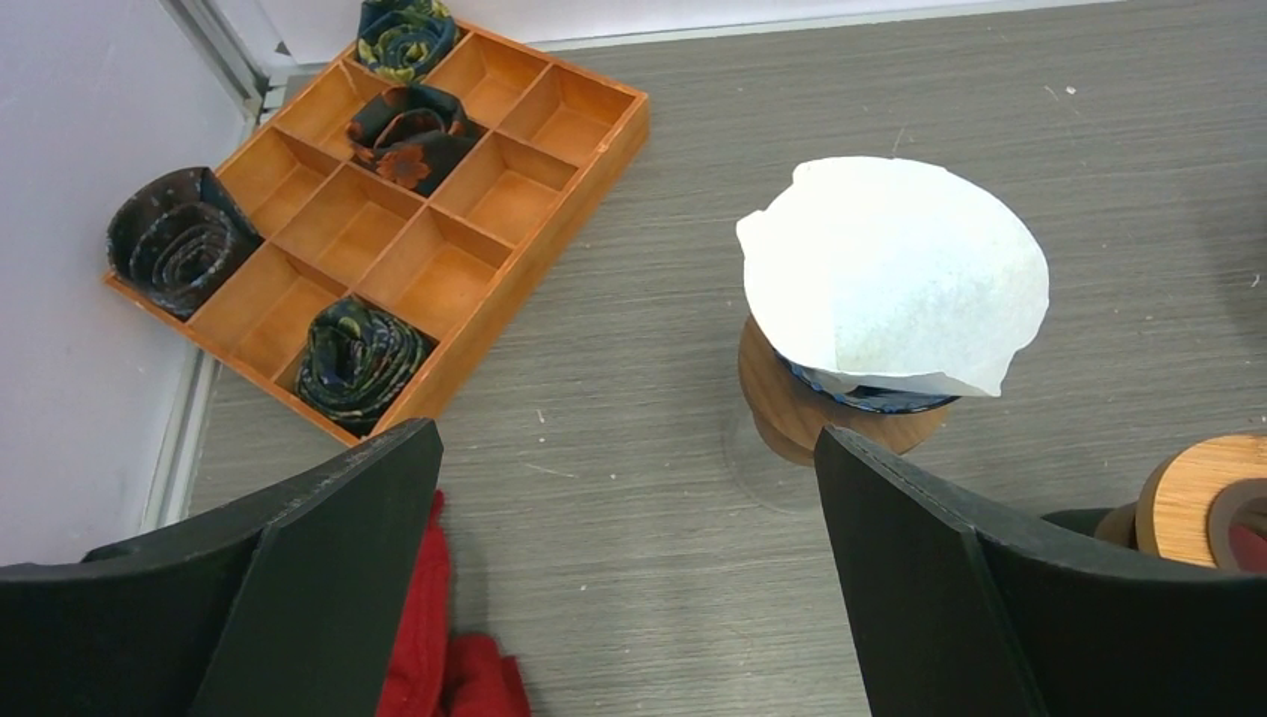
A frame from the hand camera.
What's the distance to the brown wooden stand from the camera position, in inches? Just the number.

11.5

Can I get the width of the plain white paper coffee filter, in inches? Just the number.

4.3

